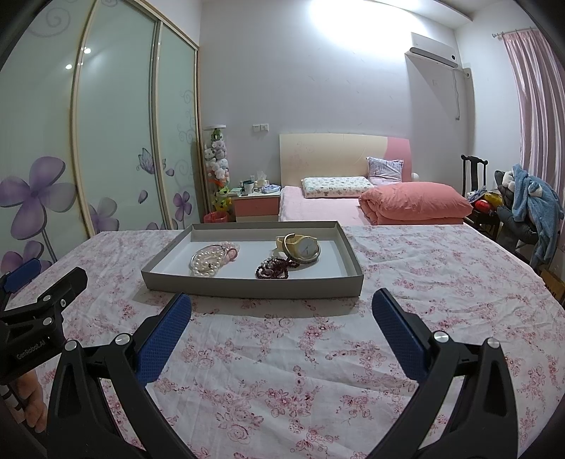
- whats closer to the camera the surface at 114,185 or the pink floral cloth at 317,346
= pink floral cloth at 317,346
- What's the z-distance of the surface at 214,214 from the camera in m?
= 2.15
- For this image, determine the depth of the cream-strapped watch at 299,247. [m]
= 0.36
- Report the point-to-point distance between the cream-strapped watch at 299,247 and the surface at 344,140. [m]
= 2.08
- camera to the grey shallow tray at 247,287 distance pls
[m]
= 0.27
- The surface at 344,140 vs the surface at 238,290: is the first one farther from the camera? (Y/N)
= Y
- the depth at the surface at 392,81 in m?
= 1.84
- how far is the grey shallow tray at 247,287 from the pink floral cloth at 317,346 in real life
[m]
= 0.12
